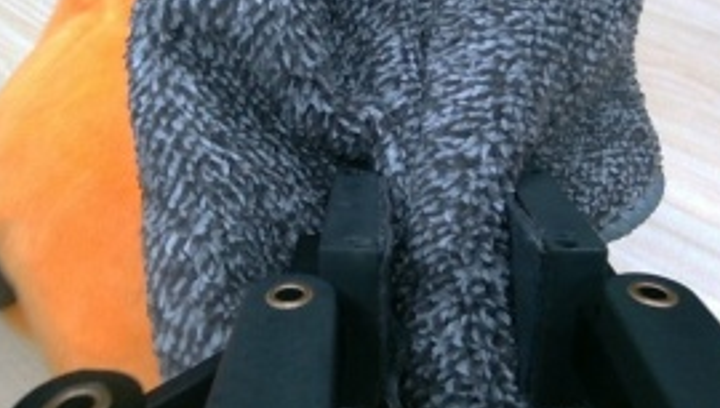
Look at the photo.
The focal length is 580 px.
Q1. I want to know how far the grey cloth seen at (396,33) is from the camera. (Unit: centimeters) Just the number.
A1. 9.1

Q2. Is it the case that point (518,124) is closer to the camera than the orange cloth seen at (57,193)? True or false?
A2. true

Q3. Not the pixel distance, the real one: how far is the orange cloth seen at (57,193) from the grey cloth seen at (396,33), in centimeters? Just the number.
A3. 7.9

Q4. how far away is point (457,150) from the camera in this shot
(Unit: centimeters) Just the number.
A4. 8.4

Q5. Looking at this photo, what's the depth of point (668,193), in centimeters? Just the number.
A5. 23.0

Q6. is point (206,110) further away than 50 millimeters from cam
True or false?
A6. true

